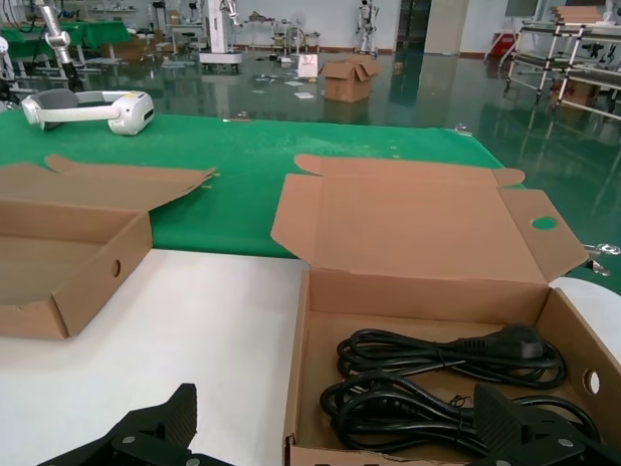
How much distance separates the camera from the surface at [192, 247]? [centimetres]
~51.6 cm.

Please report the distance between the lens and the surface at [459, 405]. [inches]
~11.9 in.

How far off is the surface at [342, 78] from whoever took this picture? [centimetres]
~423.2 cm.

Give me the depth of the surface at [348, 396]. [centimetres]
~30.1 cm.

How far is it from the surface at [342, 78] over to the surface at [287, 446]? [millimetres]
~4388 mm.

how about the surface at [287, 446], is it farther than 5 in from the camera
Yes.

